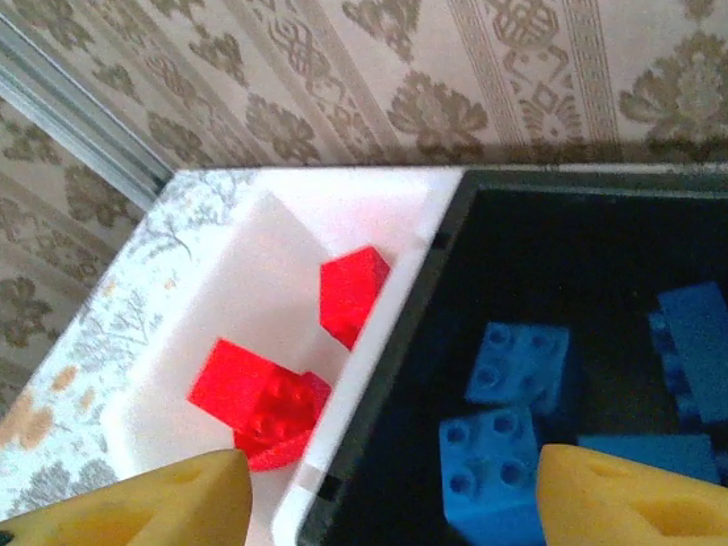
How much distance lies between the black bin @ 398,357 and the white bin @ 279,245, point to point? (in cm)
roughly 12.6 centimetres
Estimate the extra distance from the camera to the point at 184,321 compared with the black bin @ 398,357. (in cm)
Estimated 7.3 centimetres.
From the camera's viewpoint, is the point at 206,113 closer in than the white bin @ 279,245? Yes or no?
No
